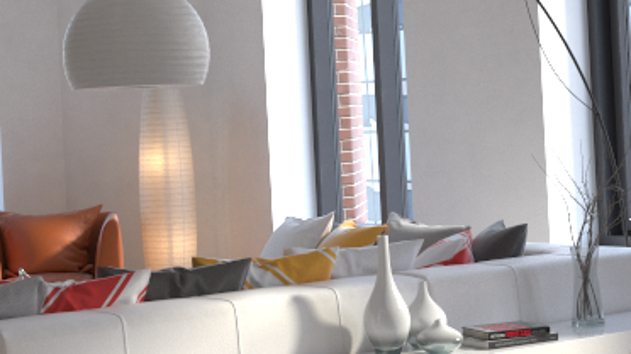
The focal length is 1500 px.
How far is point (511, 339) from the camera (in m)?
5.15
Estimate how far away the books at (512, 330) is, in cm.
514.3
